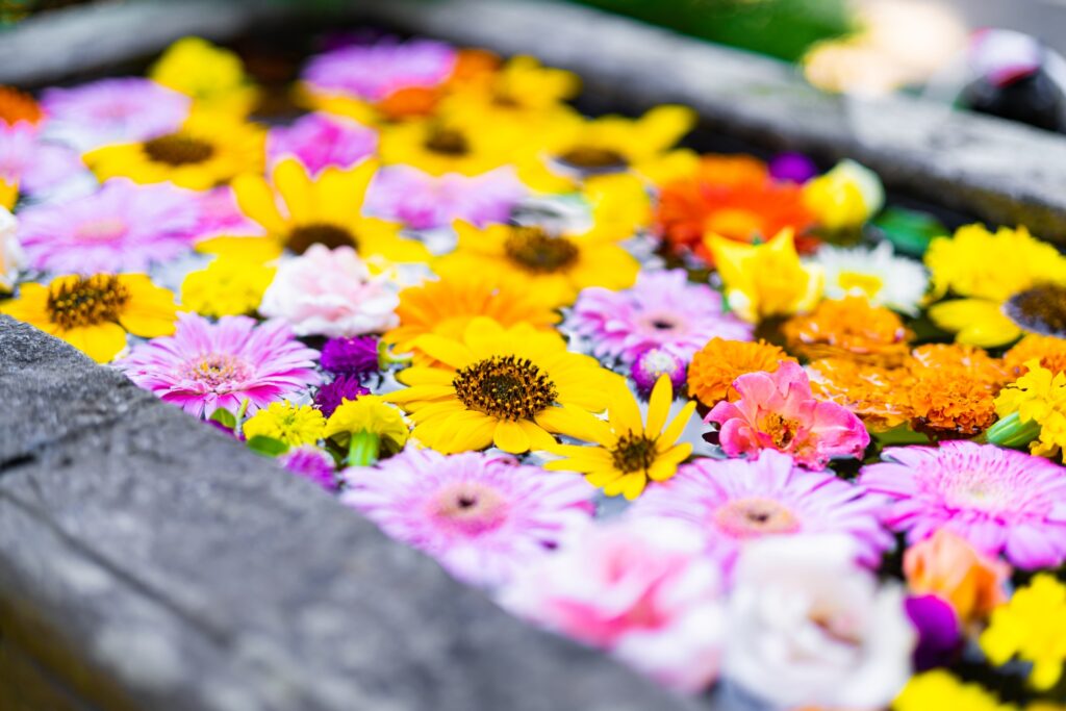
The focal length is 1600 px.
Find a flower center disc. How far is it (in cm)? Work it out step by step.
Location: (505, 388)
Opposite edges: (452, 382), (558, 395)
Size in pixels = sqrt((558 - 452)^2 + (395 - 382)^2) = 107 px
Actual size ≈ 4.2 cm
Distance = focal length * actual size / size in pixels = 1600 * 4.2 / 107 = 62.8 cm
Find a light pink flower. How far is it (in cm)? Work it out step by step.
Location: (472, 508)
Opposite edges: (344, 493), (588, 524)
Size in pixels = sqrt((588 - 344)^2 + (524 - 493)^2) = 246 px
Actual size ≈ 8.9 cm
Distance = focal length * actual size / size in pixels = 1600 * 8.9 / 246 = 57.9 cm
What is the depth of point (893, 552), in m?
0.576
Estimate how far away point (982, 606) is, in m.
0.540
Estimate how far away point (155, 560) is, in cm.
50.8
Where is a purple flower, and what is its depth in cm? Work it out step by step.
Location: (655, 316)
Opposite edges: (567, 321), (749, 325)
Size in pixels = sqrt((749 - 567)^2 + (325 - 321)^2) = 182 px
Actual size ≈ 8.1 cm
Distance = focal length * actual size / size in pixels = 1600 * 8.1 / 182 = 71.2 cm
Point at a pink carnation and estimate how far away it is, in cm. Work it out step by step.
Location: (633, 601)
Opposite edges: (527, 570), (720, 626)
Size in pixels = sqrt((720 - 527)^2 + (626 - 570)^2) = 201 px
Actual size ≈ 6.3 cm
Distance = focal length * actual size / size in pixels = 1600 * 6.3 / 201 = 50.1 cm
